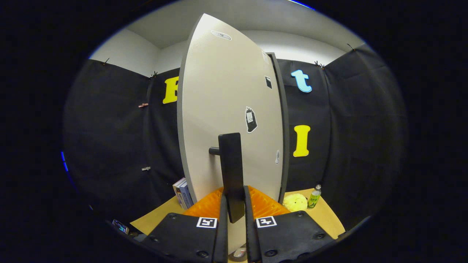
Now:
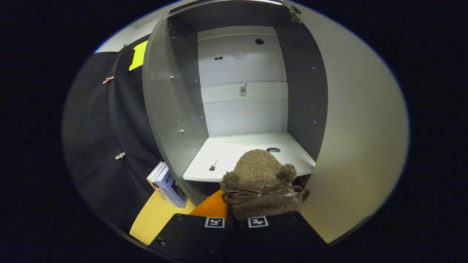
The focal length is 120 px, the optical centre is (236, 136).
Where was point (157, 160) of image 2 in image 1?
[178, 177]
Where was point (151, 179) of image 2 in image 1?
[178, 187]
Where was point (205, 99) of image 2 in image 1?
hidden
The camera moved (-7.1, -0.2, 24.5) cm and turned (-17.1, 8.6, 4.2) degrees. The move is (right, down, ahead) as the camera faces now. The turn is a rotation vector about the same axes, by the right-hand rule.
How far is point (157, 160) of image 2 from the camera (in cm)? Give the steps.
Same point in image 1: (178, 177)
Lens distortion: too large to triangulate
Estimated depth ~ 72.8 cm
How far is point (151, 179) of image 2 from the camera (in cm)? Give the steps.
Same point in image 1: (178, 187)
Lens distortion: too large to triangulate
Estimated depth ~ 35.0 cm
